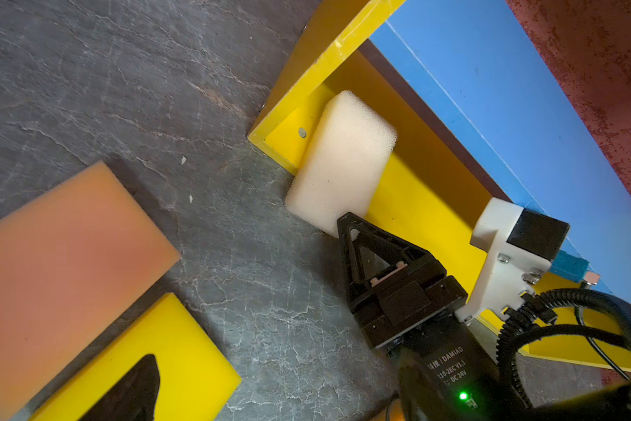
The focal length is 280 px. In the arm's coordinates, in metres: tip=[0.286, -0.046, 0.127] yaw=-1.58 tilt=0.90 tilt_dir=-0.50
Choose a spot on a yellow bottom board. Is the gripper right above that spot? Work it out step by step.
Yellow bottom board: pixel (199, 379)
Going straight down, the gripper lands at: (196, 339)
Offset right in the picture ≈ 0.003 m
Offset up in the picture ≈ -0.021 m
Picture right, in the arm's axes = (cos(yaw), sin(yaw)) = (cos(-1.58), sin(-1.58)) = (-0.009, -1.000)
Picture up, in the arm's axes = (-sin(yaw), cos(yaw)) = (1.000, -0.009)
Move = offset right × picture right + offset up × picture up = 0.003 × (-0.009, -1.000) + (-0.021) × (1.000, -0.009) = (-0.021, -0.003) m
Goal = tip + move = (0.286, -0.046) + (-0.021, -0.003) = (0.265, -0.049) m
Distance to move = √((-0.021)² + (-0.003)²) = 0.021 m
Lined up (within 0.02 m)? 0.021 ≥ 0.02, so no
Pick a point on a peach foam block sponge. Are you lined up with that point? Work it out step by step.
Peach foam block sponge: pixel (6, 305)
Going straight down, the gripper lands at: (196, 339)
Offset right in the picture ≈ -0.091 m
Offset up in the picture ≈ 0.020 m
Picture right, in the arm's axes = (cos(yaw), sin(yaw)) = (cos(-1.58), sin(-1.58)) = (-0.009, -1.000)
Picture up, in the arm's axes = (-sin(yaw), cos(yaw)) = (1.000, -0.009)
Move = offset right × picture right + offset up × picture up = -0.091 × (-0.009, -1.000) + 0.020 × (1.000, -0.009) = (0.021, 0.091) m
Goal = tip + move = (0.286, -0.046) + (0.021, 0.091) = (0.307, 0.045) m
Distance to move = √(0.021² + 0.091²) = 0.093 m
Lined up (within 0.02 m)? 0.093 ≥ 0.02, so no
